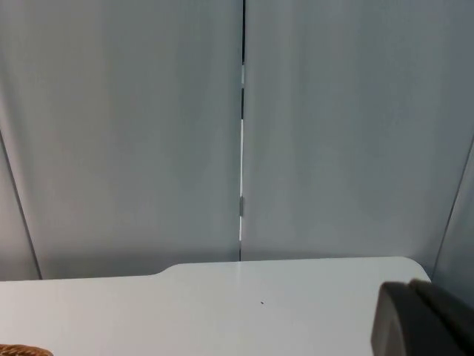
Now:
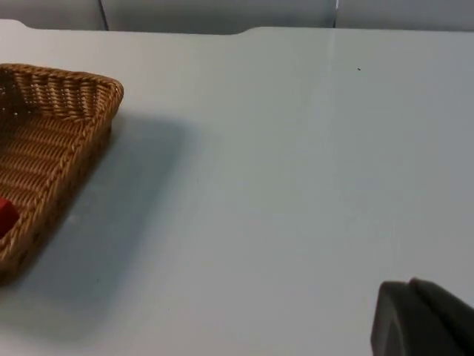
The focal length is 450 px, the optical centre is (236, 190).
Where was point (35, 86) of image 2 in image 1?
out of view
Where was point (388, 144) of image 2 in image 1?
out of view
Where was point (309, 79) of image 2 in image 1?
[222, 316]
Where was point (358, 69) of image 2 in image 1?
[262, 303]
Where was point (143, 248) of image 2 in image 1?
out of view
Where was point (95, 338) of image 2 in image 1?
out of view
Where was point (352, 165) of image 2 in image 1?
out of view
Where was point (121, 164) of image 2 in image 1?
out of view
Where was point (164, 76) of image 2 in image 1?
[92, 325]
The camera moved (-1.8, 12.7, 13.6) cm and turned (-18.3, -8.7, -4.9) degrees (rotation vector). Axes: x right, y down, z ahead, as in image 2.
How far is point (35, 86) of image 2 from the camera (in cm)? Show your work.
In image 1: out of view, so can't triangulate
Estimated depth ≈ 59.0 cm
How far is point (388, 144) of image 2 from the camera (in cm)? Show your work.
In image 1: out of view, so can't triangulate
Estimated depth ≈ 57.0 cm
